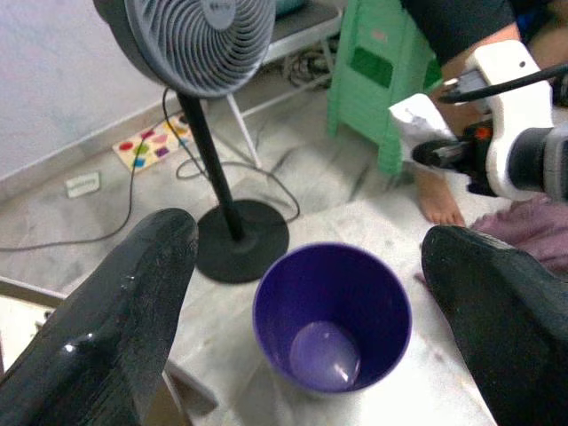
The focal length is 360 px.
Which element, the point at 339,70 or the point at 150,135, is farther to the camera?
the point at 150,135

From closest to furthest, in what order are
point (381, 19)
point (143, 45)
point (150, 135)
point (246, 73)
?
point (143, 45) < point (246, 73) < point (381, 19) < point (150, 135)

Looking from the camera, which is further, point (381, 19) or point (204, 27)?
point (381, 19)

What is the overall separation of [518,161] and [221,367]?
0.792 metres

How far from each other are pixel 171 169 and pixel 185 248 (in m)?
1.230

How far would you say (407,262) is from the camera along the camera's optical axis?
1.004 m

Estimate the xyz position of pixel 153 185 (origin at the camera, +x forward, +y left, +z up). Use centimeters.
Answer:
(120.9, 44.4, 9.1)

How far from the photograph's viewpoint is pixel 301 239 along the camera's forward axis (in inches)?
41.62

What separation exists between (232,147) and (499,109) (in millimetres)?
1109

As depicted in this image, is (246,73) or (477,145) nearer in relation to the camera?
(477,145)

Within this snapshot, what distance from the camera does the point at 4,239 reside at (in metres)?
1.093

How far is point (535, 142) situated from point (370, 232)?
822mm

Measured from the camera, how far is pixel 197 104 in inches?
28.08

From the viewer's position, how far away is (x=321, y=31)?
42.25 inches

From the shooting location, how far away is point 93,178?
1231 millimetres

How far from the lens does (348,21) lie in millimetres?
1031

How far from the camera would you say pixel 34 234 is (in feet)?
3.604

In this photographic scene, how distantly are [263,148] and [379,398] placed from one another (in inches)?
33.99

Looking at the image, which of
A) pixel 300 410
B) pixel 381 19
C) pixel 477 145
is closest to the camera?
pixel 477 145

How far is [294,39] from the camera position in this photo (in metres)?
1.030

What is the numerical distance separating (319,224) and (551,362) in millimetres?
1031

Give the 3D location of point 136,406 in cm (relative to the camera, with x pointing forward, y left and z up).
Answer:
(6.8, 2.8, -3.6)

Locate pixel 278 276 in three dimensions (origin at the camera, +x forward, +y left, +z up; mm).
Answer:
(719, 16, -126)
